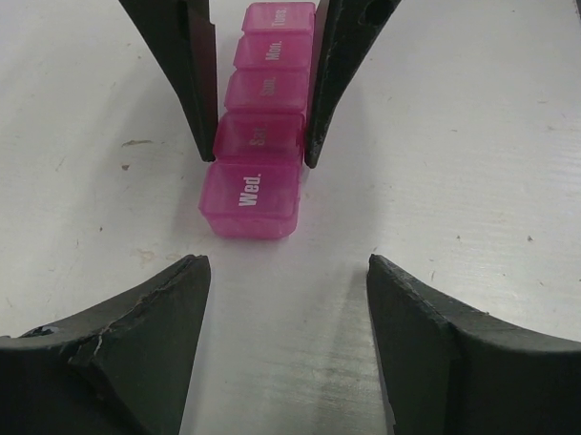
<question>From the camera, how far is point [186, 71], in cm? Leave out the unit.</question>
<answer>12.4</answer>
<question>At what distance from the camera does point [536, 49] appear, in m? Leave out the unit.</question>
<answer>0.213</answer>
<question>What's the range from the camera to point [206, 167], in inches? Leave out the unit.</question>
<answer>7.3</answer>
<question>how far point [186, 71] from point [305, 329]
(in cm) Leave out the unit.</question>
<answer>10.3</answer>
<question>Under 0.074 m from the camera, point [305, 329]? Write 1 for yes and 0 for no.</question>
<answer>0</answer>
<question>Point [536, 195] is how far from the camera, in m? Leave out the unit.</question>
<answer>0.167</answer>
